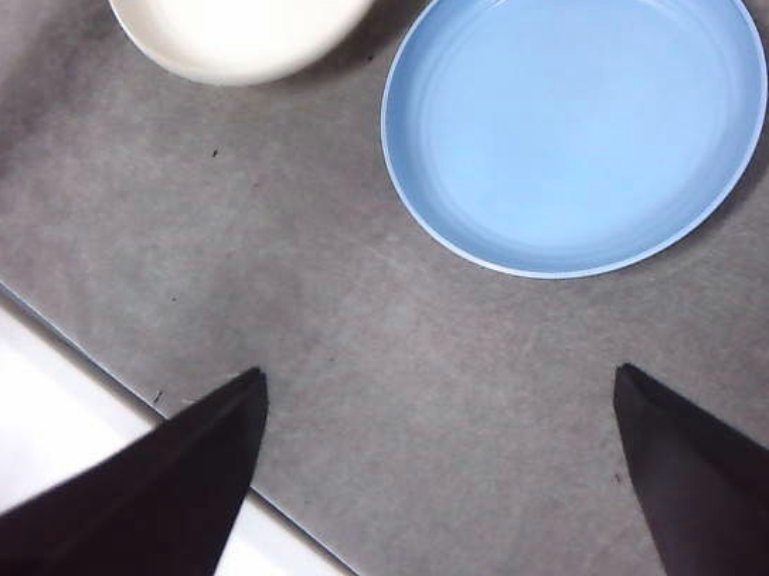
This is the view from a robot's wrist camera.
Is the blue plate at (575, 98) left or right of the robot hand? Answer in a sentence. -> To line up with the blue plate, the gripper must shift right.
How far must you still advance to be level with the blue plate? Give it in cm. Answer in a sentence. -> Looking down the gripper's axis, the fingertips are behind the blue plate by 25.2 centimeters.
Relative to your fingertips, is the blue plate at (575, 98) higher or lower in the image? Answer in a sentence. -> In the image, the blue plate at (575, 98) appears higher than the fingertips.
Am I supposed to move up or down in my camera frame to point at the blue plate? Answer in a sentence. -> To point straight at the blue plate, the robot's hand shifts in its camera picture up.
